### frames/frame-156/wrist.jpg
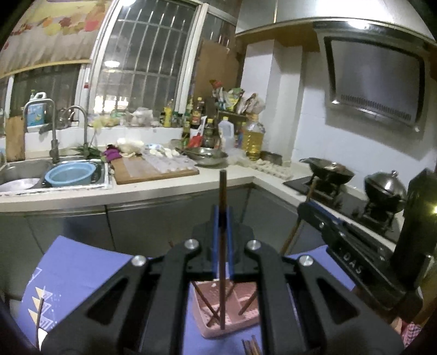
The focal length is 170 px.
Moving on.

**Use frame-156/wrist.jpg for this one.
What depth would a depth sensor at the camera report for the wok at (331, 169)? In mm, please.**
approximately 721mm

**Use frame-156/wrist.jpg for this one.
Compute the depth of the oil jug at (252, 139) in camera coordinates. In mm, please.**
approximately 1093mm

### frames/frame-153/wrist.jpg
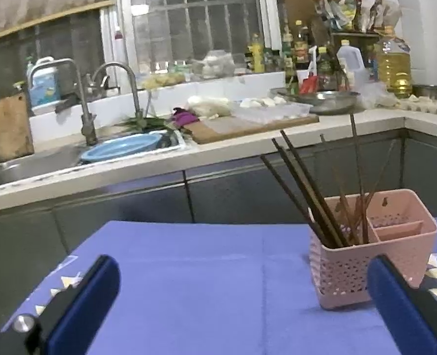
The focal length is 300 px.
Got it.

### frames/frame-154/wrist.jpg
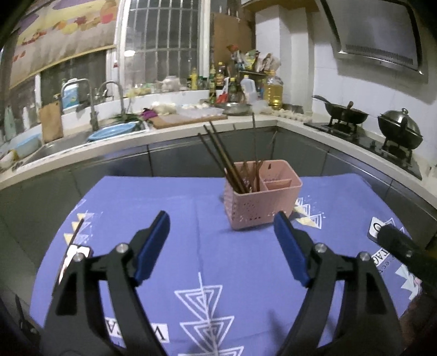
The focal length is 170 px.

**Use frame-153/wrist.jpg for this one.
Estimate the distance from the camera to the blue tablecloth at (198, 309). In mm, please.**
approximately 393mm

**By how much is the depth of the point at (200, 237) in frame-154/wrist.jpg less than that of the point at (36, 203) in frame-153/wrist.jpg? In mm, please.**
376mm

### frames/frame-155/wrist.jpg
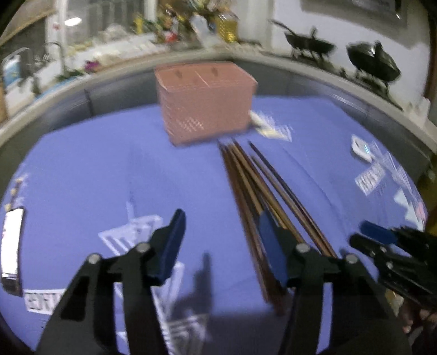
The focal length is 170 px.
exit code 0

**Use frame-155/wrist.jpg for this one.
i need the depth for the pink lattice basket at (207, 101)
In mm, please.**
approximately 254mm

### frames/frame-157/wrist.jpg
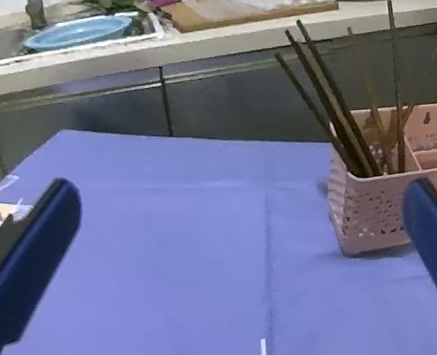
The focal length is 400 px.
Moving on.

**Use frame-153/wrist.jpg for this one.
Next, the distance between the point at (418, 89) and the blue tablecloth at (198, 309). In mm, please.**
approximately 1238mm

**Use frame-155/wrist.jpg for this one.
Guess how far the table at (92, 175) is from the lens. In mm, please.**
approximately 234mm

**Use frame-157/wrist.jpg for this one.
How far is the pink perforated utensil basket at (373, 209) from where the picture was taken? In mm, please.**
approximately 352mm

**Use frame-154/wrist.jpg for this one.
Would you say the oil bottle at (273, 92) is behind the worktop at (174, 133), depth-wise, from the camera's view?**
yes

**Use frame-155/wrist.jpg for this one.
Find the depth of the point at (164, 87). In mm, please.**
approximately 218mm

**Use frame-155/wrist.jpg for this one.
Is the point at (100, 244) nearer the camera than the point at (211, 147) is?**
yes

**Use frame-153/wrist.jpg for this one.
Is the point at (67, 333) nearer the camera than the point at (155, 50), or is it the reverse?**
the point at (67, 333)

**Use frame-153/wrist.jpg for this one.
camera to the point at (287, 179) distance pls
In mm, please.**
approximately 842mm

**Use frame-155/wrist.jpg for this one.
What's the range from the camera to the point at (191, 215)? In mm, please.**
approximately 203mm

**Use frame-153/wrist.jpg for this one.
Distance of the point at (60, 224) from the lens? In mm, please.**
approximately 742mm

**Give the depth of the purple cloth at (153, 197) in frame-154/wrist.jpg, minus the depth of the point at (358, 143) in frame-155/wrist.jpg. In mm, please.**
126mm

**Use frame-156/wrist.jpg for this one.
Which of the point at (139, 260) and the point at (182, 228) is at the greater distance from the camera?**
the point at (182, 228)

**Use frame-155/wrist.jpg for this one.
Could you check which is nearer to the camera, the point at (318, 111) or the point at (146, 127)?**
the point at (146, 127)

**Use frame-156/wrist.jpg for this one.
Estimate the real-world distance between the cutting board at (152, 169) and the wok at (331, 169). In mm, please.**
approximately 851mm

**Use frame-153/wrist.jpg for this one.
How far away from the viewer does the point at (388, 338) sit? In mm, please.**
approximately 285mm

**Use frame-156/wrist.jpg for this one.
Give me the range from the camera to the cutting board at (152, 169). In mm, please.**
approximately 700mm

